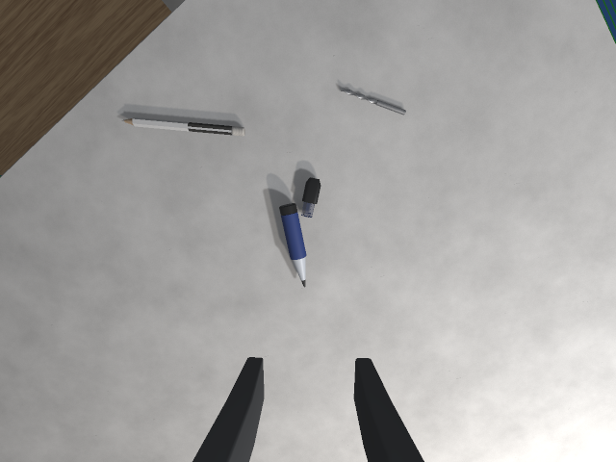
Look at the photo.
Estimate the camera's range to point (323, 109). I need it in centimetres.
27 centimetres

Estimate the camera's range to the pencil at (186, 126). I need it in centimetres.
26 centimetres

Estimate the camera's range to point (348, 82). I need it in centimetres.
26 centimetres

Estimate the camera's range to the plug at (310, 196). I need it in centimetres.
27 centimetres

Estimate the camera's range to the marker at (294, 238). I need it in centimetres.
28 centimetres

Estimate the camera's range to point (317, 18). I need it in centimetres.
25 centimetres

